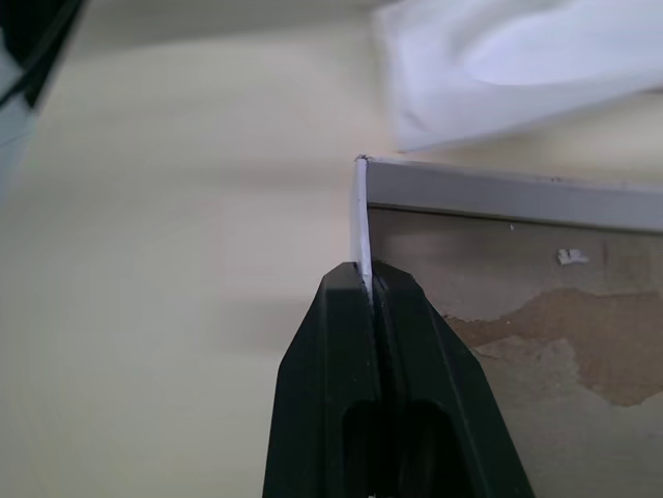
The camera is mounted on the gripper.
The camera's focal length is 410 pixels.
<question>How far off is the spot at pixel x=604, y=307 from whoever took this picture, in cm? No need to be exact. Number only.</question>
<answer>11</answer>
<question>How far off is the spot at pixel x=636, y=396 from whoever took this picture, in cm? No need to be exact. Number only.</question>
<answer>10</answer>
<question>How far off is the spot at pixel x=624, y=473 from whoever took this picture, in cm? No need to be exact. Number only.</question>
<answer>10</answer>
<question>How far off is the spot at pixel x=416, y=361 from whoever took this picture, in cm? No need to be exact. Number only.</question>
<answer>6</answer>
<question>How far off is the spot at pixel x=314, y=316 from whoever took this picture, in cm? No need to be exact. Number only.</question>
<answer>7</answer>
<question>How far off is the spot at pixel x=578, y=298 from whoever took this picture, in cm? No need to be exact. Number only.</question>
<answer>11</answer>
